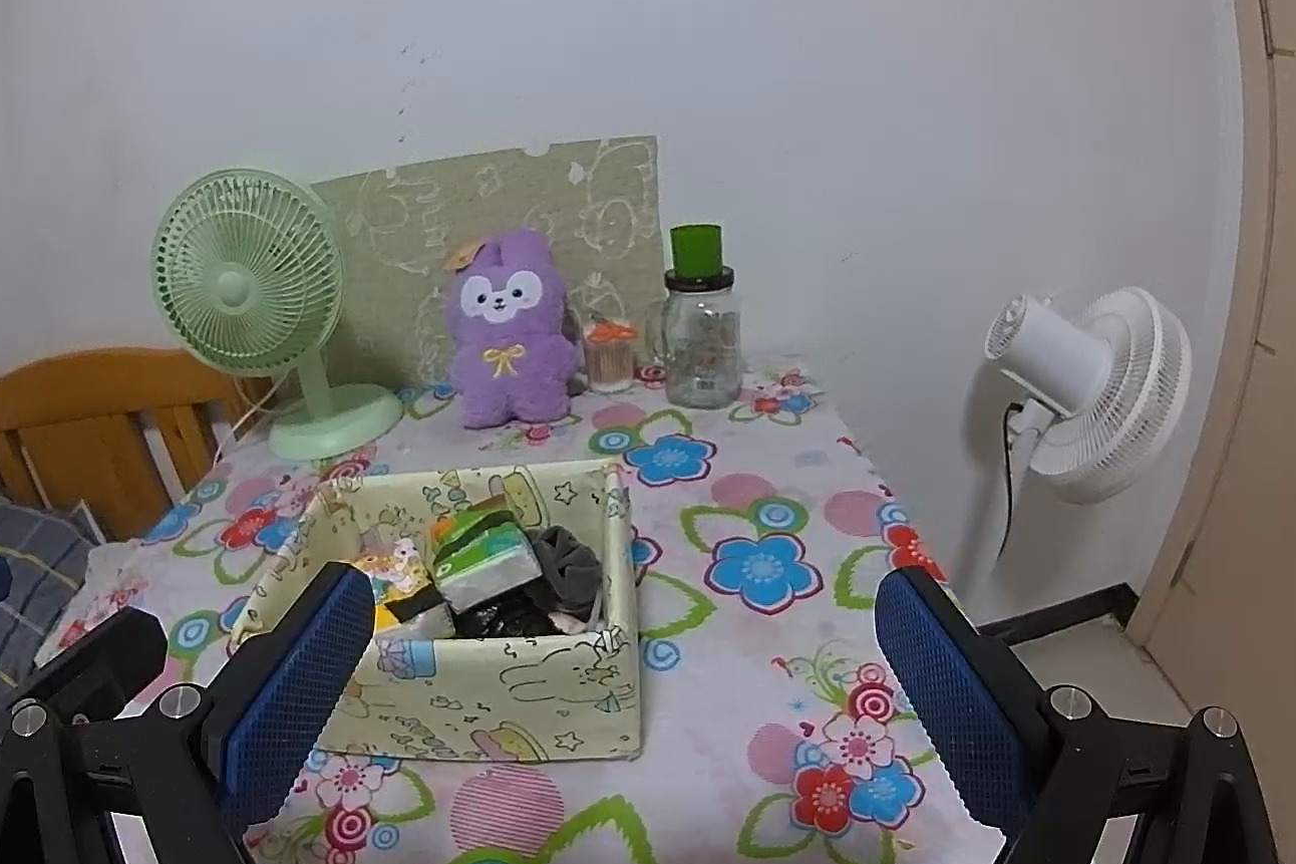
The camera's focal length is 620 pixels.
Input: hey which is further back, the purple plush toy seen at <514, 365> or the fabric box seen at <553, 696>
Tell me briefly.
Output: Farther: the purple plush toy
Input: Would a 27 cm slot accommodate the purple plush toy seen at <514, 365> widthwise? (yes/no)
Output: Yes
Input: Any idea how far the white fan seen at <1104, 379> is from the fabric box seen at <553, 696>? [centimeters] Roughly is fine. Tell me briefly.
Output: About 70 cm, straight-line.
